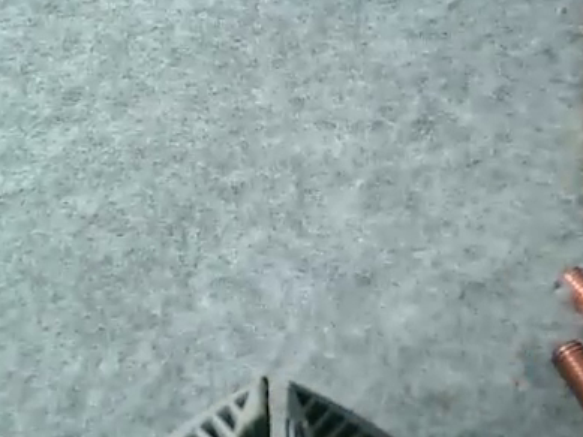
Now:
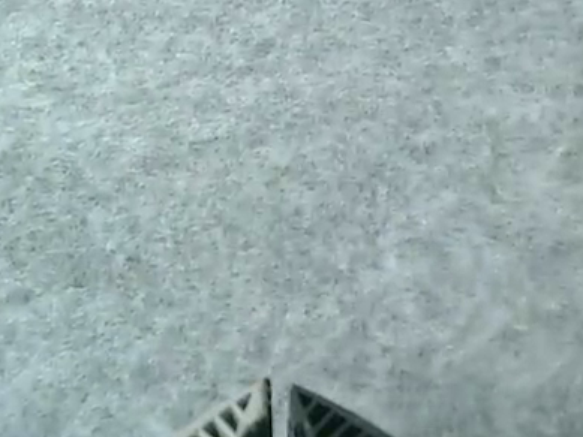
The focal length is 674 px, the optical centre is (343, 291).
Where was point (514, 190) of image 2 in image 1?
[321, 223]
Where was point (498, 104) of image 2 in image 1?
[303, 141]
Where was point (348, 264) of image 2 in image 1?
[164, 306]
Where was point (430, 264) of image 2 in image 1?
[244, 299]
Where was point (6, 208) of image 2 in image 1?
out of view
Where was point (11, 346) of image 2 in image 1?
out of view
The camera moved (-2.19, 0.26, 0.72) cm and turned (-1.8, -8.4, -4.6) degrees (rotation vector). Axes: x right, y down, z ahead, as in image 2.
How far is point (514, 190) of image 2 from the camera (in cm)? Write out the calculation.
Same point in image 1: (321, 223)
Lens distortion: small
Corrected for the turn = (321, 223) rotated by (1.8, 8.4, 4.6) degrees = (427, 203)
Shift in x = 427 − 514 = -87 px
Pixels from centre = 427 − 343 = 84 px
Depth = (focal length × move right − pixels from centre × move ahead) ÷ shift = (674 × (-2.19) − 84 × 0.72) ÷ (-87) = (-1476.06 − 60.48) ÷ (-87) = -1536.54 ÷ (-87) = 17.7 cm
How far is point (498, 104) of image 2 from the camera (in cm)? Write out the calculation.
Same point in image 1: (303, 141)
Lens distortion: small
Corrected for the turn = (303, 141) rotated by (1.8, 8.4, 4.6) degrees = (415, 119)
Shift in x = 415 − 498 = -83 px
Pixels from centre = 415 − 343 = 72 px
Depth = (focal length × move right − pixels from centre × move ahead) ÷ shift = (674 × (-2.19) − 72 × 0.72) ÷ (-83) = (-1476.06 − 51.84) ÷ (-83) = -1527.9 ÷ (-83) = 18.4 cm
